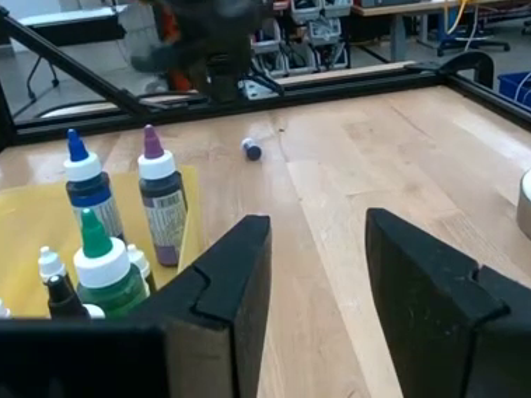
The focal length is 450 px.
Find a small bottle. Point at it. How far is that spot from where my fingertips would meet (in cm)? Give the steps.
Where the fingertips would meet: at (319, 225), depth ≈ 10.9 cm
Small bottle: at (163, 192), depth ≈ 35.2 cm
Forward = object depth - fingertip depth = 35.2 - 10.9 = 24.3 cm
Right of the fingertips ≈ -9.9 cm
Down from the fingertips ≈ 1.6 cm
Total distance = sqrt(forward^2 + right^2 + down^2) = sqrt(24.3^2 + (-9.9)^2 + 1.6^2) = 26.3 cm
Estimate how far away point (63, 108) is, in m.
0.83
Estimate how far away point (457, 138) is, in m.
0.56
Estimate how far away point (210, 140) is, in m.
0.64
